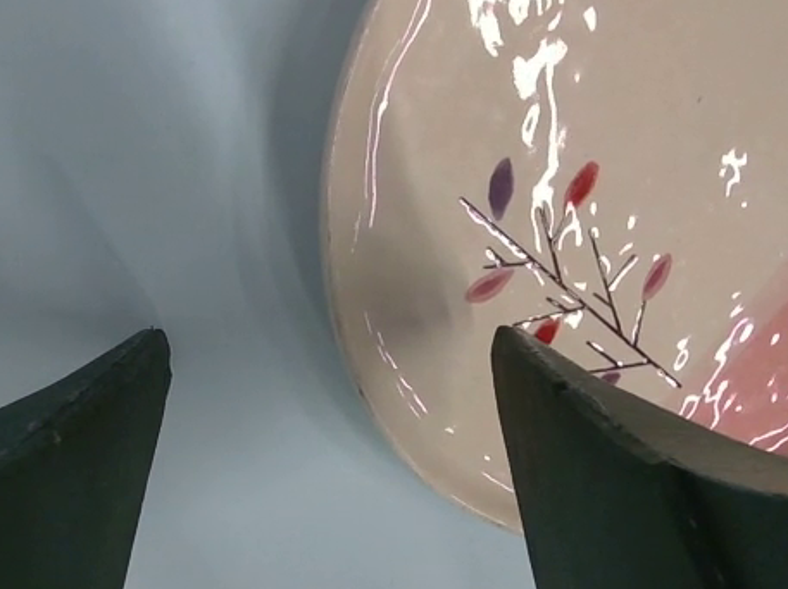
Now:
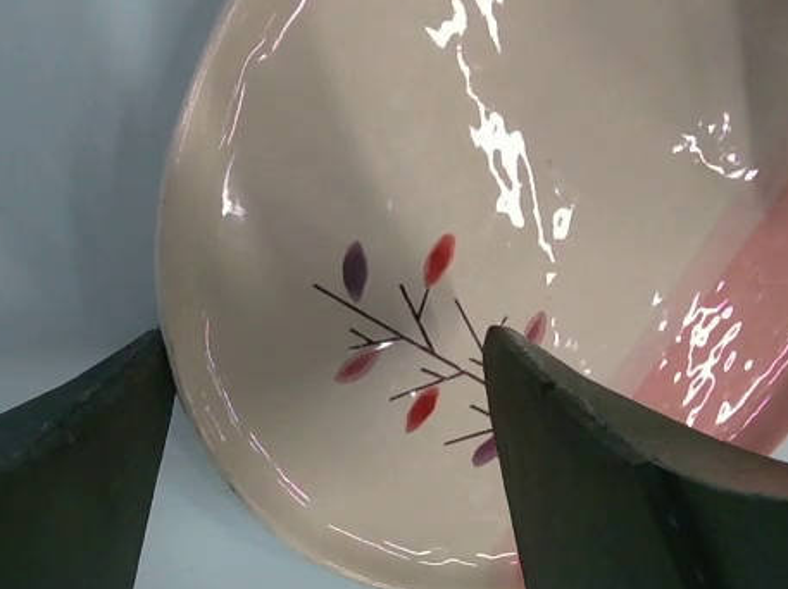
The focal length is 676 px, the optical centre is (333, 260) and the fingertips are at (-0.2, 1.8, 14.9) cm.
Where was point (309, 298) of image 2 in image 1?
[453, 211]
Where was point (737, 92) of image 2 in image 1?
out of view
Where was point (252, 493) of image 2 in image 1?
[376, 400]
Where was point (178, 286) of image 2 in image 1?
[338, 182]
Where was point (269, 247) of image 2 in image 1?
[424, 154]
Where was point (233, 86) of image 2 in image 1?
out of view
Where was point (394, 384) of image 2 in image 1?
[519, 310]
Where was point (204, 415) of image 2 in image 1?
[344, 314]
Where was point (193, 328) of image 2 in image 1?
[347, 223]
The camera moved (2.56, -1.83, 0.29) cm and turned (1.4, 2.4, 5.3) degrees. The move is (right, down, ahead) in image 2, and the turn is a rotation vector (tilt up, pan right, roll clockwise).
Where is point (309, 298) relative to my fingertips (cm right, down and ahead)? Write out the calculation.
Match in image 1: (453, 211)
Lens distortion: small
Corrected for the turn = (453, 211) rotated by (-1.4, -2.4, -5.3) degrees = (420, 218)
Parallax in x = 420 − 309 = 111 px
Pixels from centre = 420 − 333 = 87 px
Depth = (focal length × move right − pixels from centre × move ahead) / parallax = (676 × 2.56 − 87 × 0.29) / 111 = (1730.56 − 25.23) / 111 = 1705.33 / 111 = 15.4 cm
Right of the camera = (x − centre x) × depth / focal length = (309 − 333) × 15.4 / 676 = -0.5 cm
Down from the camera = (y − centre y) × depth / focal length = (298 − 260) × 15.4 / 676 = 0.9 cm
Offset = (right, down, depth) − fingertips = (-0.5, 0.9, 15.4) − (-0.2, 1.8, 14.9) = (-0.3, -0.9, 0.5) cm
Would the fingertips close on that exact spot? maybe
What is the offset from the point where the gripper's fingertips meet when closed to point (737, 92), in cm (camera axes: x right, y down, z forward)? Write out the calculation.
Match in image 1: out of view, so can't triangulate
Estimated depth ≈ 17.3 cm
Right of the camera ≈ 10.5 cm
Down from the camera ≈ -4.4 cm
Offset = (right, down, depth) − fingertips = (10.5, -4.4, 17.3) − (-0.2, 1.8, 14.9) = (10.7, -6.2, 2.4) cm
Would the fingertips close on that exact spot? no
